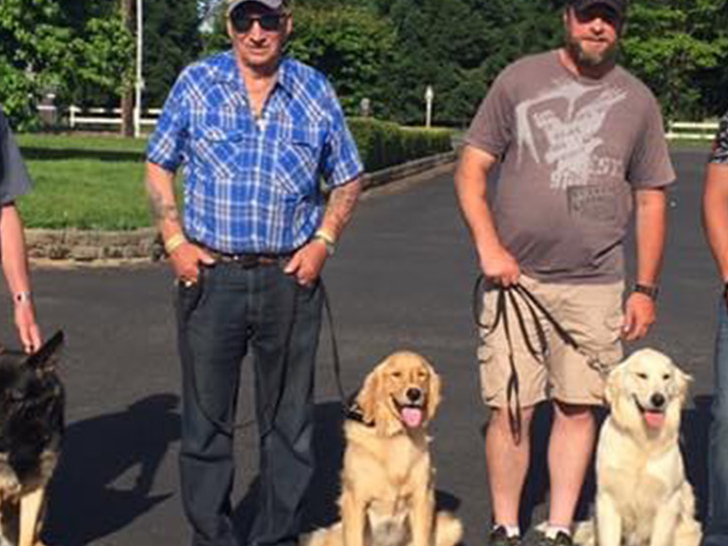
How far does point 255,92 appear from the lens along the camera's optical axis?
4.90 meters

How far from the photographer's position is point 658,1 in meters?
50.6

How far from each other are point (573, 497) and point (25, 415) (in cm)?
202

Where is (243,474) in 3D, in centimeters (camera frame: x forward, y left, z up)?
(656, 56, -94)

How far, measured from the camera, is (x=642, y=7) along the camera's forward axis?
50.0 meters

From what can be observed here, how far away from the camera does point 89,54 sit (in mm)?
22397

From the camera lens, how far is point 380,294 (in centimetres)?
1199

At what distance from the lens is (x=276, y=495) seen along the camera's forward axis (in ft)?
16.7

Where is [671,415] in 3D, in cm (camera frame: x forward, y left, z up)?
(495, -109, -50)

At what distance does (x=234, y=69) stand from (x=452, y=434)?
3.06 meters

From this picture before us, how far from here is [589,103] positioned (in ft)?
16.3

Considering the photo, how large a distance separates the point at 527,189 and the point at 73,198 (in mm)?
11120

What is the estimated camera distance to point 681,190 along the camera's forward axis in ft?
83.1

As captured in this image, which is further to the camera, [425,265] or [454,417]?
[425,265]

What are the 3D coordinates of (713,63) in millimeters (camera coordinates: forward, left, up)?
(50208, -12625, 7572)

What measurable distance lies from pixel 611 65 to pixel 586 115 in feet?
0.74

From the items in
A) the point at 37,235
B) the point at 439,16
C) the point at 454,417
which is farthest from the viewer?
the point at 439,16

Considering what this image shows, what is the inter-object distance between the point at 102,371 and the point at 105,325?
4.92 feet

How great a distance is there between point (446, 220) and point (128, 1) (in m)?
16.1

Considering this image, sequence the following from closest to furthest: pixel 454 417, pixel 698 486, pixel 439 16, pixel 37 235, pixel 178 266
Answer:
1. pixel 178 266
2. pixel 698 486
3. pixel 454 417
4. pixel 37 235
5. pixel 439 16

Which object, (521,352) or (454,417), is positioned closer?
(521,352)

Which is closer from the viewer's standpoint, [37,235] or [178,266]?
[178,266]

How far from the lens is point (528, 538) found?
572 centimetres
